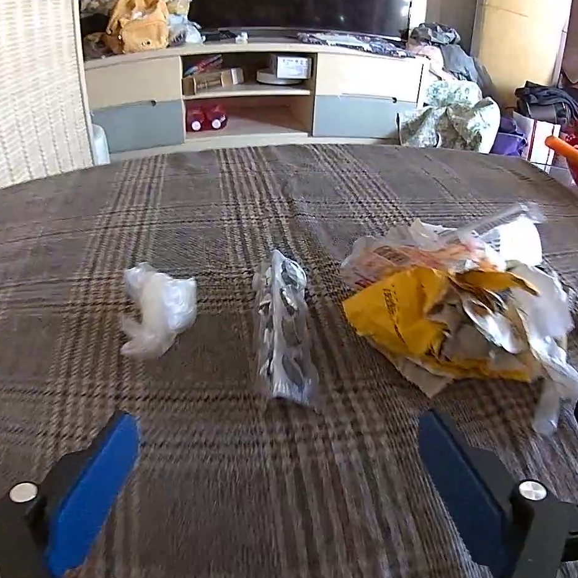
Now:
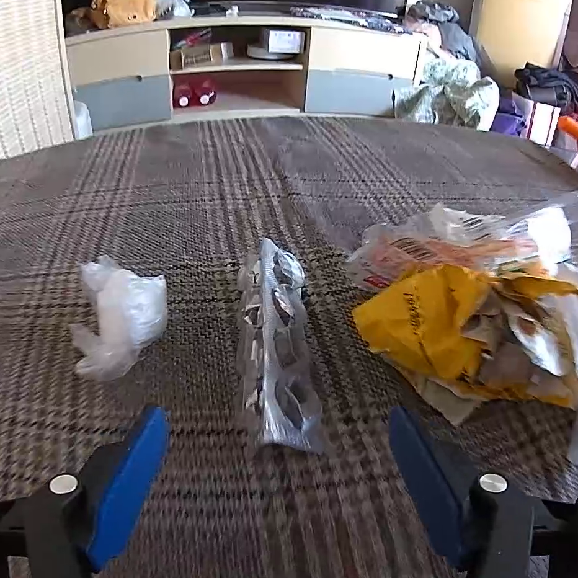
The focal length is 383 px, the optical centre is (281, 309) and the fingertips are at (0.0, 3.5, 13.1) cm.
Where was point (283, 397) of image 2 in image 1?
[288, 366]
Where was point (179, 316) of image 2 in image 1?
[205, 312]
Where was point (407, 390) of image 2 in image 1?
[389, 368]
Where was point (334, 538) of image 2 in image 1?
[329, 479]
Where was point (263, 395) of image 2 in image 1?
[273, 363]
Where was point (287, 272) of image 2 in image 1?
[292, 276]
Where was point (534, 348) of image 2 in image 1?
[486, 328]
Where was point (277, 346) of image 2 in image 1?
[284, 330]
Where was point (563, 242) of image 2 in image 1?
[536, 250]
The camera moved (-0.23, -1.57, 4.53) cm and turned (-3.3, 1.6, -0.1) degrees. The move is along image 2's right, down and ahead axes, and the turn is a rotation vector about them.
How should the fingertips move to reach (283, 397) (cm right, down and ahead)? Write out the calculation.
Same point in image 1: (288, 366)
Lens distortion: small
Without the rotation = (288, 366) rotated by (3.3, -1.6, 0.1) degrees = (277, 344)
Disparity in y = 344 - 397 = -53 px
Pixels from centre = 344 - 309 = 35 px
Depth = (focal length * move down - pixels from centre * move ahead) / disparity = (383 * (-1.57) - 35 * 4.53) / (-53) = (-601.31 - 158.55) / (-53) = -759.86 / (-53) = 14.3 cm
Right of the camera = (x - centre x) * depth / focal length = (283 - 281) * 14.3 / 383 = 0.1 cm
Down from the camera = (y - centre y) * depth / focal length = (397 - 309) * 14.3 / 383 = 3.3 cm
From the fingertips = (right, down, depth) - fingertips = (0.1, 3.3, 14.3) - (0.0, 3.5, 13.1) = (0.1, -0.2, 1.2) cm
Between the fingers? maybe
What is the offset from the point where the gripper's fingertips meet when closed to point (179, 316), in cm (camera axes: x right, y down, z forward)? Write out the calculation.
Same point in image 1: (205, 312)
Lens distortion: small
Without the rotation = (205, 312) rotated by (3.3, -1.6, 0.1) degrees = (194, 290)
Disparity in y = 290 - 316 = -26 px
Pixels from centre = 290 - 309 = -19 px
Depth = (focal length * move down - pixels from centre * move ahead) / disparity = (383 * (-1.57) - (-19) * 4.53) / (-26) = (-601.31 - (-86.07)) / (-26) = -515.24 / (-26) = 19.8 cm
Right of the camera = (x - centre x) * depth / focal length = (179 - 281) * 19.8 / 383 = -5.3 cm
Down from the camera = (y - centre y) * depth / focal length = (316 - 309) * 19.8 / 383 = 0.4 cm
From the fingertips = (right, down, depth) - fingertips = (-5.3, 0.4, 19.8) - (0.0, 3.5, 13.1) = (-5.3, -3.1, 6.7) cm
Between the fingers? no
